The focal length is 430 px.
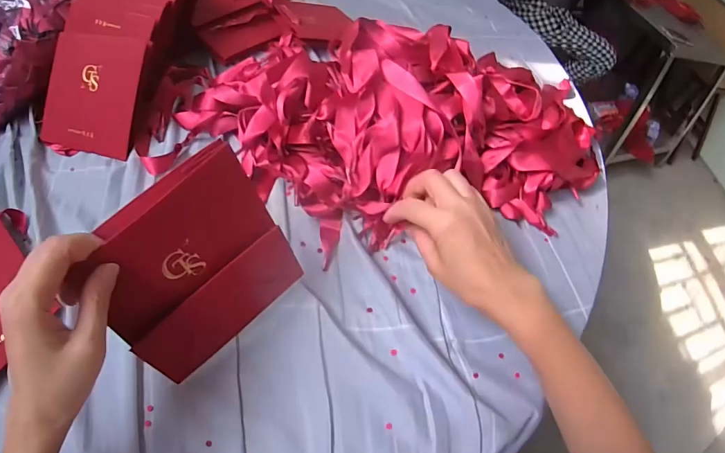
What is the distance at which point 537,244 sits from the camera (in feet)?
1.421

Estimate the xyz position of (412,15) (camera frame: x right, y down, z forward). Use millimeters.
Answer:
(93, -375, 693)

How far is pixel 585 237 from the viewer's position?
44.9 centimetres

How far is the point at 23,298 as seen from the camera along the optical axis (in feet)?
0.535

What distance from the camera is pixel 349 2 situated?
693 millimetres

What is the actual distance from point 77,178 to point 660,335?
72.69 inches

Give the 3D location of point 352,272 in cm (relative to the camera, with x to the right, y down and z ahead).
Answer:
(-0.8, 4.2, 38.2)

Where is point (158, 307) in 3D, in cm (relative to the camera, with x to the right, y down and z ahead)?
(-13.6, 5.5, 26.0)

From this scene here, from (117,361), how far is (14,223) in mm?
221

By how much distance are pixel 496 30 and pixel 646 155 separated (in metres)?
1.408

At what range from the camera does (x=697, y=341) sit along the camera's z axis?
4.305 ft

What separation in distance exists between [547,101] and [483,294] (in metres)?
0.312

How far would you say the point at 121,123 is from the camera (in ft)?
1.356

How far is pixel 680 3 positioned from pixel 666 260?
3.991 ft

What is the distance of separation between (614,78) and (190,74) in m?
2.219

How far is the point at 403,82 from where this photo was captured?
0.401 meters

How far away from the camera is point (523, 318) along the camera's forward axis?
0.307 meters

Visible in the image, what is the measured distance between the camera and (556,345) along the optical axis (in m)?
0.298
